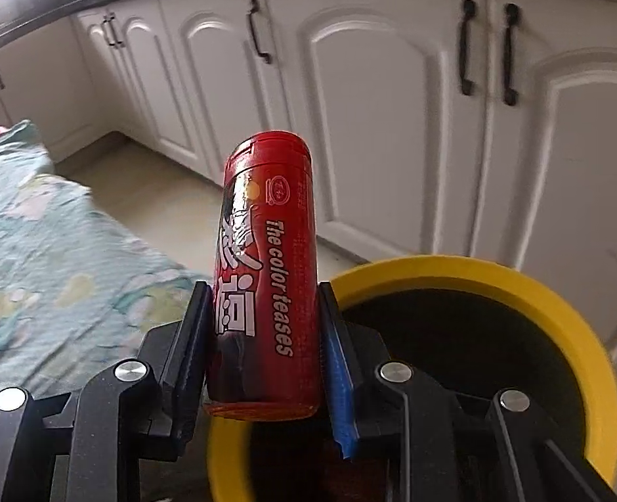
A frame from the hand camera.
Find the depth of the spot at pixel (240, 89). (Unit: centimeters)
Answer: 81.8 cm
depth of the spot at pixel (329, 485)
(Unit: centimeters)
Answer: 36.3 cm
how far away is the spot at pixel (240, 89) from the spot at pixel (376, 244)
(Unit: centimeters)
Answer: 44.3 cm
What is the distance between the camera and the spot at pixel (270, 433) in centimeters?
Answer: 28.2 cm
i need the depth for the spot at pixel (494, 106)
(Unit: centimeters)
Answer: 46.0 cm
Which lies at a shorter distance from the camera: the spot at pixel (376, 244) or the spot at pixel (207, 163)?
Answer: The spot at pixel (376, 244)
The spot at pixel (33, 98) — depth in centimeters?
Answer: 128.3 cm
